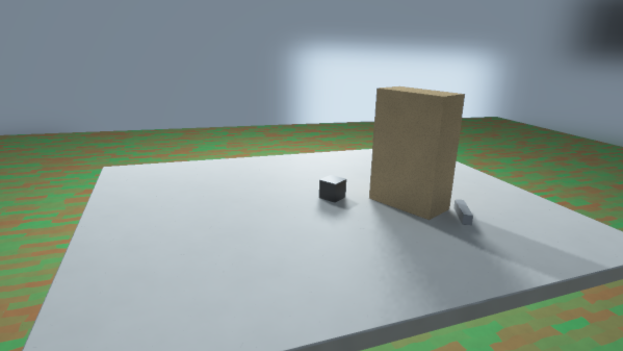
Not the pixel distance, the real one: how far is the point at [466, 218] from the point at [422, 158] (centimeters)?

14.8 centimeters

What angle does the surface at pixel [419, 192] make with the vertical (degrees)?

0°

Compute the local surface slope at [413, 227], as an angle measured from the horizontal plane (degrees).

0°

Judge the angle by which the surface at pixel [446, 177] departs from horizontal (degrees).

90°

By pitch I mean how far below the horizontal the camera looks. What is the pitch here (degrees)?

18°

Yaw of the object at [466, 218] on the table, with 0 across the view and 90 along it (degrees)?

82°

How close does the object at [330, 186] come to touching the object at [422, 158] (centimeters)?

5.4 centimeters

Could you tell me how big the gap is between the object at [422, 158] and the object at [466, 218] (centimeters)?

1.0 centimeters

